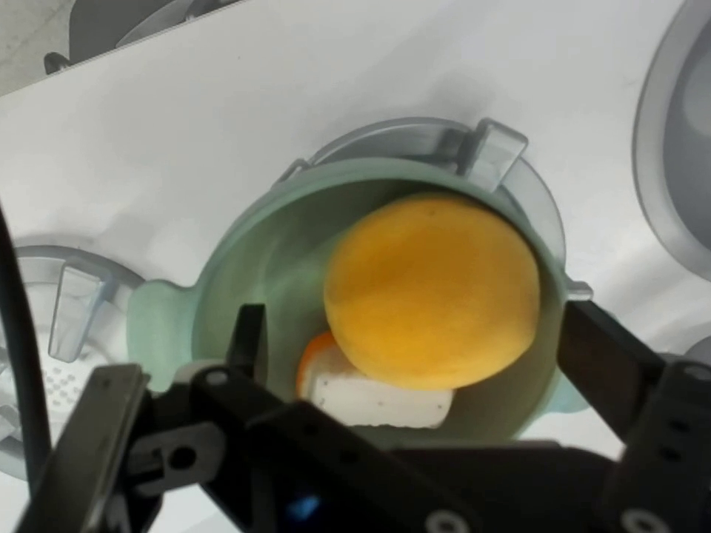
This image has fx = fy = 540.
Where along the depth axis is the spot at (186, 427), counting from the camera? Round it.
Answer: It's 0.10 m away.
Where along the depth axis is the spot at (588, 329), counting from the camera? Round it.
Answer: It's 0.15 m away.
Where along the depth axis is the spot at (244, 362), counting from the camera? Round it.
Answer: It's 0.12 m away.
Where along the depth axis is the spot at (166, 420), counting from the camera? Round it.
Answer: It's 0.11 m away.
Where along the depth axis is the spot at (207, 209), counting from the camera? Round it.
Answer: It's 0.23 m away.
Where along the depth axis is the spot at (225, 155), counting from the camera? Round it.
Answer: It's 0.22 m away.
